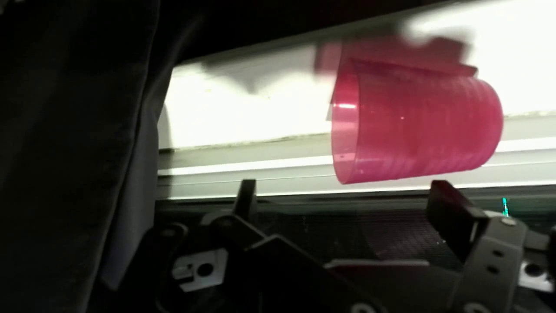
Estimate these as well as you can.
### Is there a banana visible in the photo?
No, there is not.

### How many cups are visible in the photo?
One cup.

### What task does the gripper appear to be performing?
The gripper appears to be approaching a cup in order to pick it up.

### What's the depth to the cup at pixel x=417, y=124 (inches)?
6.8 inches

